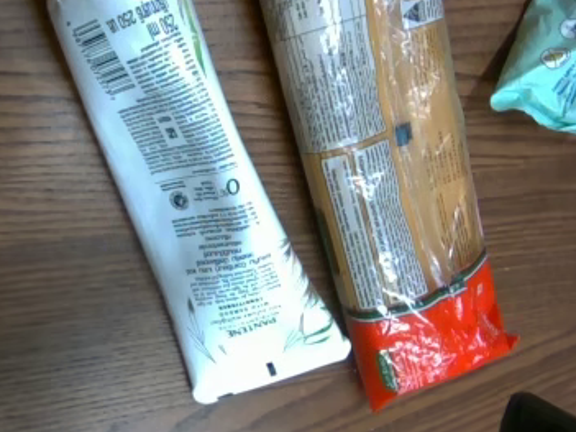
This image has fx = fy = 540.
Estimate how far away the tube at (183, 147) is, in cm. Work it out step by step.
True size ≈ 5.2 cm
Edges: (114, 174), (235, 128)
Apparent size = √((235 − 114)² + (174 − 128)²) = 129 px
Distance from the camera = focal length × true size ÷ apparent size = 540 × 5.2 ÷ 129 = 21.8 cm
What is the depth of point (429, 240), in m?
0.246
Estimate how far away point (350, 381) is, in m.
0.292
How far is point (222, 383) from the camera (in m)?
0.242
